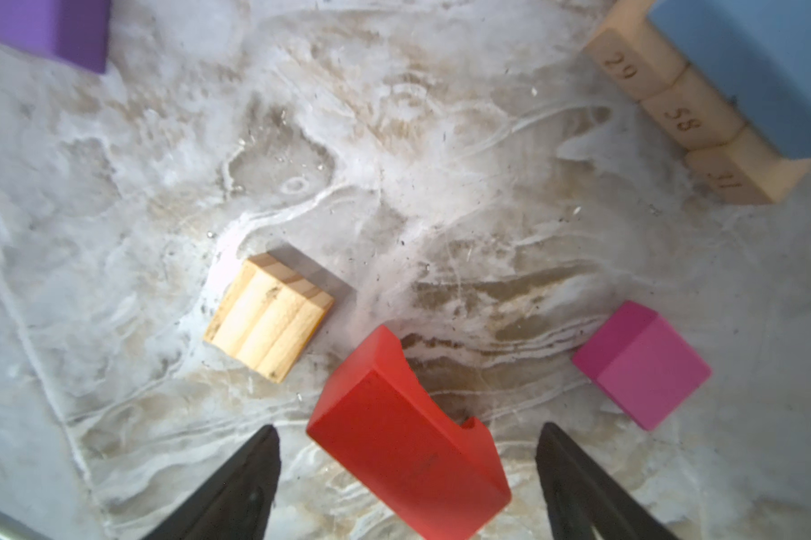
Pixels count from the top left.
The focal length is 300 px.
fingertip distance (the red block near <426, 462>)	10 millimetres
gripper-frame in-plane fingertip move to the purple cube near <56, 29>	Left: 94 millimetres; up: 105 millimetres
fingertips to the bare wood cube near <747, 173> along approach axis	31 millimetres
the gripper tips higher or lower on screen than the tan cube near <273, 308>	Lower
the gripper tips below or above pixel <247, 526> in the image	Above
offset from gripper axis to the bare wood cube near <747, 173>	Right: 103 millimetres; up: 70 millimetres
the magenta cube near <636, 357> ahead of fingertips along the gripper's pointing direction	15 millimetres
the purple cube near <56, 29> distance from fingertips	147 millimetres
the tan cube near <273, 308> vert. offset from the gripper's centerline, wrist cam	Up: 33 millimetres
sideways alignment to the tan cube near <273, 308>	Left: 42 millimetres
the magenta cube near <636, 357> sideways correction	Right: 77 millimetres
